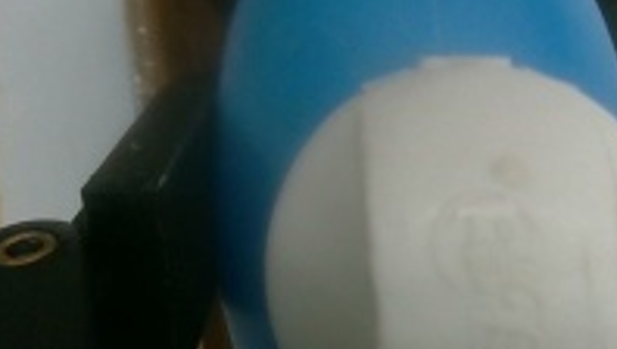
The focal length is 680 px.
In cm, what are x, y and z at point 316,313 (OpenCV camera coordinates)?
(0.1, 1.3, 6.4)

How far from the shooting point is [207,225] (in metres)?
0.09

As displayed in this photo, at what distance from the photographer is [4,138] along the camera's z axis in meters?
0.32

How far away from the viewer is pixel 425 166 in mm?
61

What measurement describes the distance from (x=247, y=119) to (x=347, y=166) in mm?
24

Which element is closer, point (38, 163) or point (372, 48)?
point (372, 48)

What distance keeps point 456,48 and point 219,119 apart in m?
0.03

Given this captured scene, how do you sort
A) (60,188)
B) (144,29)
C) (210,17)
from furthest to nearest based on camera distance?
(60,188) → (210,17) → (144,29)

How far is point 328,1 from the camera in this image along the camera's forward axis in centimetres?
8.1

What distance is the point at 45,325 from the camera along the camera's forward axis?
0.211 ft

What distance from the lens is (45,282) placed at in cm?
6.9

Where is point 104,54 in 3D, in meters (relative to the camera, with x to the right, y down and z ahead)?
(-0.092, -0.055, 0.308)

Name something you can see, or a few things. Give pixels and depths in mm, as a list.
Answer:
- white cap (490, 263): 56 mm
- blue bottle (406, 17): 76 mm

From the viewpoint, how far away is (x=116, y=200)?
7.5 centimetres

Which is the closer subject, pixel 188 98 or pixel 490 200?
pixel 490 200

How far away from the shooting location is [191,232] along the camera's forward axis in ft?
0.28

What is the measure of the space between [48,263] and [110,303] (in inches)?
0.43

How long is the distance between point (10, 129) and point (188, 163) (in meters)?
0.26
